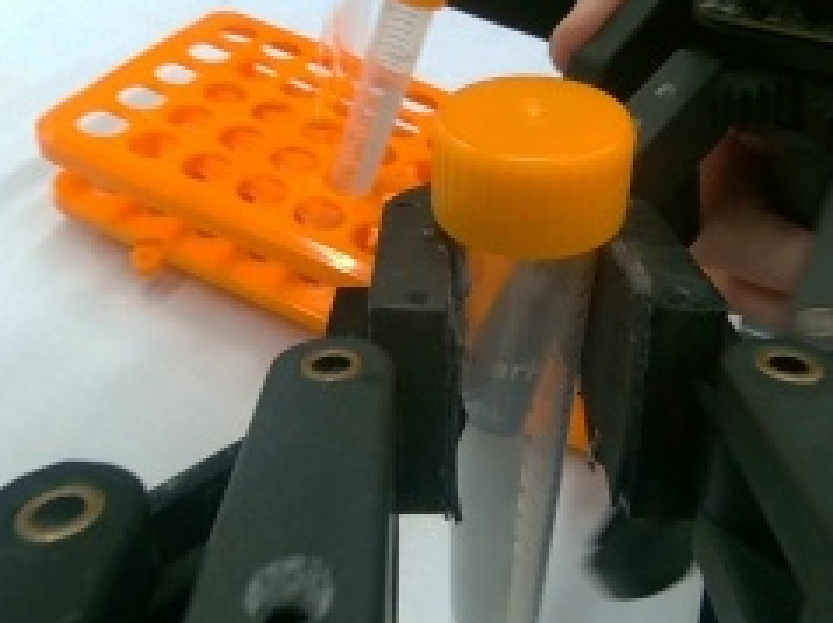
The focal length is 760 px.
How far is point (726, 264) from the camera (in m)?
0.189
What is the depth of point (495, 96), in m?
0.094
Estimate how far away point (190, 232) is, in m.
0.283
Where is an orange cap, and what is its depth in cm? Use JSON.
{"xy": [533, 166], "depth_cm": 8.3}
